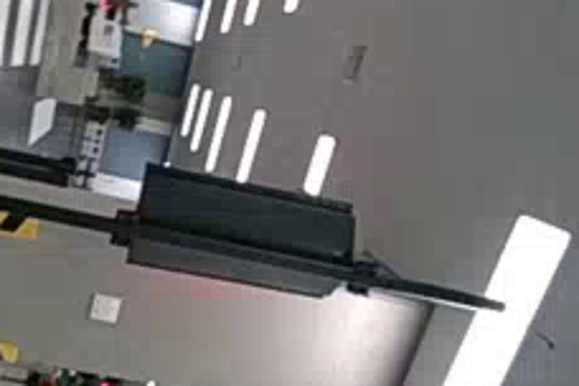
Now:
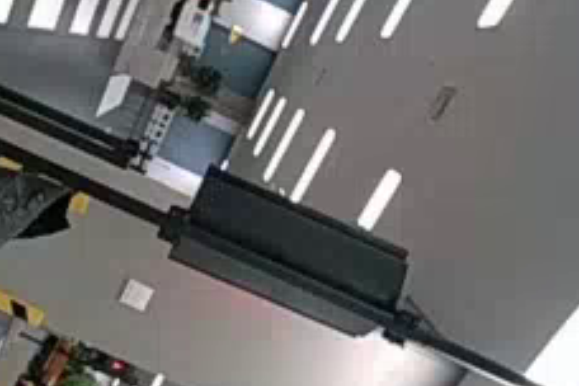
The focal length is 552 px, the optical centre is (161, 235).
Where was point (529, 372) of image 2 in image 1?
[487, 291]
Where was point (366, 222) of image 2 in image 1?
[311, 188]
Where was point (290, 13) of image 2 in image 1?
[197, 8]
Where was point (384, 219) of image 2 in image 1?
[328, 183]
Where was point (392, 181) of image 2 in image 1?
[327, 145]
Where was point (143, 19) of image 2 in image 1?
[54, 40]
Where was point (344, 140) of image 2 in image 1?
[273, 117]
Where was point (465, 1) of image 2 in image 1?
out of view
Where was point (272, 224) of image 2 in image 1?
[219, 207]
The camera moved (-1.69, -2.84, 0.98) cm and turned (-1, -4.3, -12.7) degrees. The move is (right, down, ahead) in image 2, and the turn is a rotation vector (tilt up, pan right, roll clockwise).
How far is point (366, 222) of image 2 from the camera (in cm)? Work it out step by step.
Same point in image 1: (311, 188)
Lens distortion: small
Without the rotation = (311, 188) rotated by (1, 4.3, 12.7) degrees = (364, 217)
Disparity in y = 217 - 222 = -5 px, too small to triangulate
Depth ≈ 424.4 cm
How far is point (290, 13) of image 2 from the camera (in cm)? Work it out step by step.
Same point in image 1: (197, 8)
Lens distortion: small
Without the rotation = (197, 8) rotated by (1, 4.3, 12.7) degrees = (290, 12)
Disparity in y = 12 - 13 = -1 px, too small to triangulate
Depth ≈ 1006.5 cm
